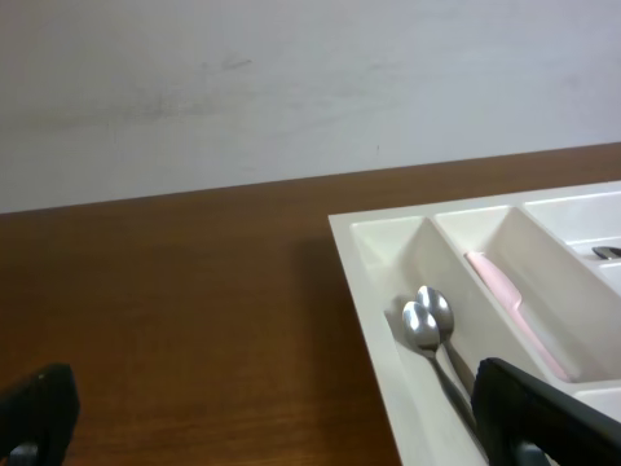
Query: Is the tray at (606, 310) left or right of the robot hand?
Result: right
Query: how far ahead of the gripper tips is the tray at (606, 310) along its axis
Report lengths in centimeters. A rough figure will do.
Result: 16cm
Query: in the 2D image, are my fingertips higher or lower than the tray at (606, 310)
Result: lower
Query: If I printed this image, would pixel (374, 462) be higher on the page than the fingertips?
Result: no
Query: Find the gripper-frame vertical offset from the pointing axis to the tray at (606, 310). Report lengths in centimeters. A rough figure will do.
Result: 10cm down
